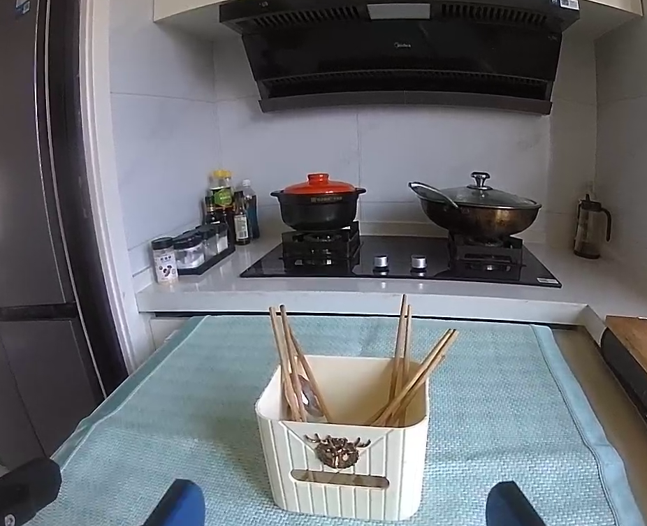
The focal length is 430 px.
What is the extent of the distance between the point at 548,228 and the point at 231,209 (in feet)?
3.38

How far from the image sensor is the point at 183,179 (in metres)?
1.24

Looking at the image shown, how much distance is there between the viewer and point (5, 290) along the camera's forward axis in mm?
1034

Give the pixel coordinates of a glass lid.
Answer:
(488, 195)

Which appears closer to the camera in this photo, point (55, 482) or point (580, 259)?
point (55, 482)

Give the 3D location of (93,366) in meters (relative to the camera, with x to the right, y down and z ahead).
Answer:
(-0.617, 0.244, 1.009)

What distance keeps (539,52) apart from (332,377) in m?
1.09

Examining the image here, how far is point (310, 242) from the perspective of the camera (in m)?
1.13

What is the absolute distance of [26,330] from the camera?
104.8cm

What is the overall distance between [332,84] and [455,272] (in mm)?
681

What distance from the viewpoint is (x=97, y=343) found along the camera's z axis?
0.98m

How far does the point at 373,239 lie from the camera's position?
1.32m

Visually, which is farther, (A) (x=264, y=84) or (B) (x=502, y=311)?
(A) (x=264, y=84)

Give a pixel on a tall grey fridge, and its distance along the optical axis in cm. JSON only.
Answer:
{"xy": [0, 196], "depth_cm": 94.8}

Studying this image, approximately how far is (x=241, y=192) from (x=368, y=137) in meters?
0.44

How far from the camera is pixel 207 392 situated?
2.114 ft

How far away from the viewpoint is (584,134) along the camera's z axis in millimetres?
1181

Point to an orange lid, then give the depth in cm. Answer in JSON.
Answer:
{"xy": [318, 186], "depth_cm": 112.3}

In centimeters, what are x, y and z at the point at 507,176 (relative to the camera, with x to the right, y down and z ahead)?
(57.9, -30.3, 128.2)

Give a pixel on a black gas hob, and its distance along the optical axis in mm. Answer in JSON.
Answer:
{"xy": [399, 263], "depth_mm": 1066}

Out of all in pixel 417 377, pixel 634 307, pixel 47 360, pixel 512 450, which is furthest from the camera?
pixel 47 360

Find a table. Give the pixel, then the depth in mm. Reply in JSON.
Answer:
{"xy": [580, 385], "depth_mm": 589}

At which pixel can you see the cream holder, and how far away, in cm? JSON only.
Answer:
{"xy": [346, 462], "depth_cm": 35.8}
